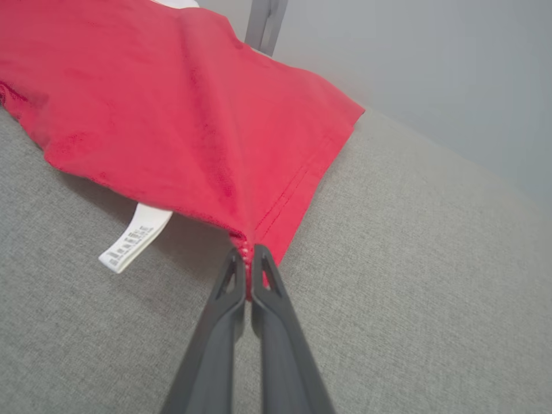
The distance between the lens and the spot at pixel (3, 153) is 15.9 cm.
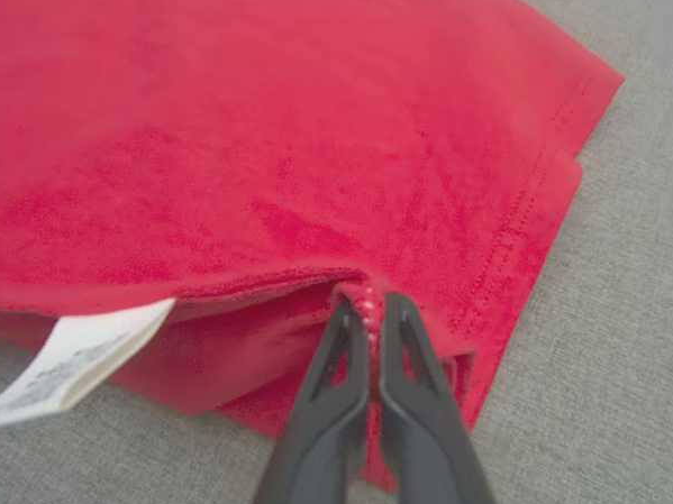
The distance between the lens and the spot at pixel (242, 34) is 24.2 cm.
